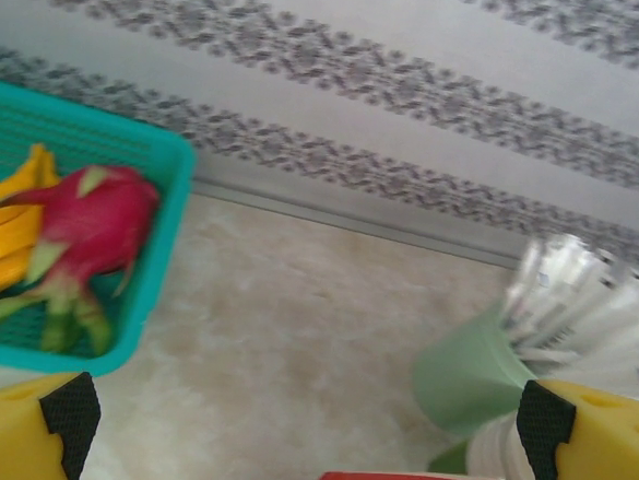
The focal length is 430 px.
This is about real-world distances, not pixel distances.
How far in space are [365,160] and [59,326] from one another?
39.2cm

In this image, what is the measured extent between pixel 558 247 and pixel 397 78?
0.241 metres

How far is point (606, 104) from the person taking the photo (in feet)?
1.637

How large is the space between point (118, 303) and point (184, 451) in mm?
153

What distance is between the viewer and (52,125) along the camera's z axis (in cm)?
42.8

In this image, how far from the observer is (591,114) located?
20.07 inches

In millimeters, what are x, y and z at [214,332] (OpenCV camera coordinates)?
(-111, 98, 452)

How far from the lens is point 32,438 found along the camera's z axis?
0.073 meters

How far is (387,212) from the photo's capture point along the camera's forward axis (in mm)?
644

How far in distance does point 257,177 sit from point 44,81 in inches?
10.63

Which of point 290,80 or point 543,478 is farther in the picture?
point 290,80

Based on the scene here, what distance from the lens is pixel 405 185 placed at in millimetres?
599

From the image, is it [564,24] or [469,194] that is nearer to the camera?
[564,24]

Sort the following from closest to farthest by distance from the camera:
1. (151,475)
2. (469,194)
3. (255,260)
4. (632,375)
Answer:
(632,375) → (151,475) → (255,260) → (469,194)

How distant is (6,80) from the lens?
46.5 cm

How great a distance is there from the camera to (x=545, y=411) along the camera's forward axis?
0.287 feet

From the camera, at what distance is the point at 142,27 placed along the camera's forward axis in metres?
0.424

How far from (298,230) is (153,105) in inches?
9.22

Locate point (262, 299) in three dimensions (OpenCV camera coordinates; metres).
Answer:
(-0.066, 0.068, 0.496)

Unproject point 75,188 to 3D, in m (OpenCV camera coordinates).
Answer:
(-0.217, -0.046, 0.373)

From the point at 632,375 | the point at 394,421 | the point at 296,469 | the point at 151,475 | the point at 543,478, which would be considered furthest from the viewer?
the point at 394,421

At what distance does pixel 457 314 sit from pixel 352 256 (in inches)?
6.40

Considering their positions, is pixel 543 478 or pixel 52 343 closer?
pixel 543 478
